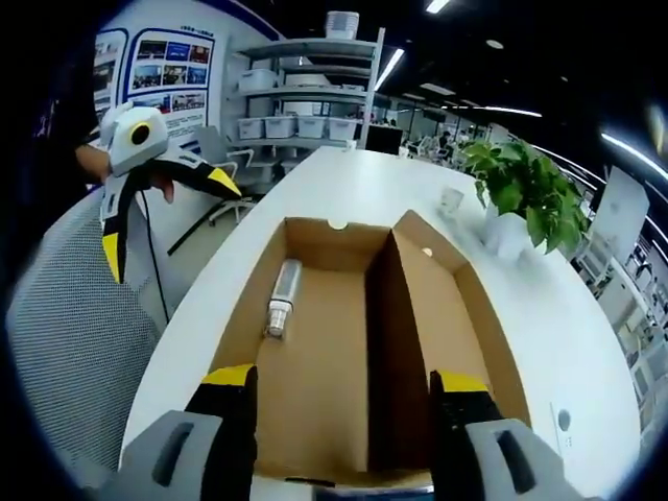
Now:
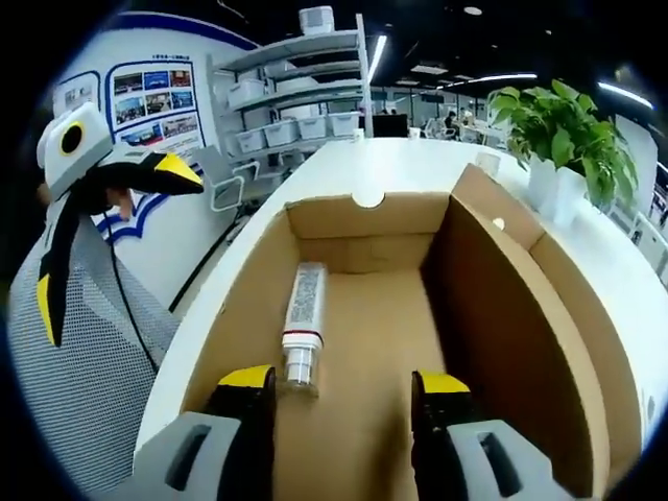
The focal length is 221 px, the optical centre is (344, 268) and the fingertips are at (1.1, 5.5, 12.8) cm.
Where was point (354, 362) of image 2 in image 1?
[311, 326]
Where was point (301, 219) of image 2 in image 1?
[293, 230]
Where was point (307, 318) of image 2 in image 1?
[286, 293]
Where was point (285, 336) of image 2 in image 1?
[271, 302]
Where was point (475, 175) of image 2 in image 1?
[412, 218]
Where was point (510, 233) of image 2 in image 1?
[438, 259]
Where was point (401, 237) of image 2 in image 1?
[355, 250]
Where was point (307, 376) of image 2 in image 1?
[281, 326]
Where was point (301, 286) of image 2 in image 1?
[284, 273]
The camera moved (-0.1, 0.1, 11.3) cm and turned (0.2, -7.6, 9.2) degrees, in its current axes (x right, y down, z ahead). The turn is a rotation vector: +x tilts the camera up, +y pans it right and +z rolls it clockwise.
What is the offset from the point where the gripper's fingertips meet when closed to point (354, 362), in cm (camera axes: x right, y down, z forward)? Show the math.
Same point in image 1: (311, 326)
Lens distortion: too large to triangulate
Estimated depth ≈ 15.7 cm
Right of the camera ≈ 0.8 cm
Down from the camera ≈ 7.2 cm
Offset = (right, down, depth) − fingertips = (0.8, 7.2, 15.7) − (1.1, 5.5, 12.8) = (-0.3, 1.7, 2.9) cm
Would closing now pinch that exact spot? no
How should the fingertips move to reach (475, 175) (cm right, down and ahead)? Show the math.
Same point in image 1: (412, 218)
Lens distortion: too large to triangulate
Estimated depth ≈ 17.1 cm
Right of the camera ≈ 12.5 cm
Down from the camera ≈ -8.9 cm
Offset = (right, down, depth) − fingertips = (12.5, -8.9, 17.1) − (1.1, 5.5, 12.8) = (11.4, -14.4, 4.3) cm
Would closing now pinch that exact spot? no
